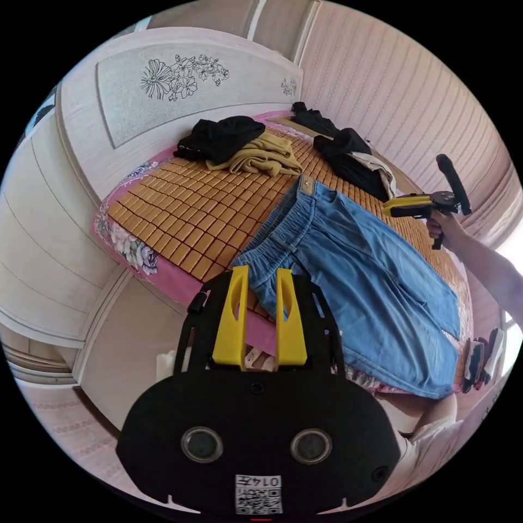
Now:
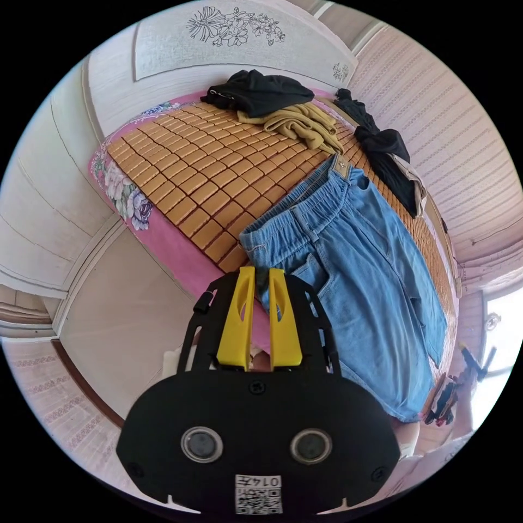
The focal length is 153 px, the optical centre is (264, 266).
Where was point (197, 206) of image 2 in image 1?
[191, 248]
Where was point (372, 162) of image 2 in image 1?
[334, 167]
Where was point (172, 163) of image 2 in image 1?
[165, 218]
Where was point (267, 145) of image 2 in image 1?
[235, 186]
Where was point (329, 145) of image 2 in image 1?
[288, 167]
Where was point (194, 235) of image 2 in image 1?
[193, 270]
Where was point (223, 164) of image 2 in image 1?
[203, 212]
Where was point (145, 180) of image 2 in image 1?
[147, 235]
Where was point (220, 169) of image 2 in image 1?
[202, 216]
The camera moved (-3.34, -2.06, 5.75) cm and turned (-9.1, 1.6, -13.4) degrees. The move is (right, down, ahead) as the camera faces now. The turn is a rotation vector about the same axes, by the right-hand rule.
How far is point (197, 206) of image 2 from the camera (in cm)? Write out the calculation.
In image 1: (191, 248)
Lens distortion: too large to triangulate
Depth ≈ 18.9 cm
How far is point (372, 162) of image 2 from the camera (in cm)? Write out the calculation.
In image 1: (334, 167)
Lens distortion: too large to triangulate
Depth ≈ 40.2 cm
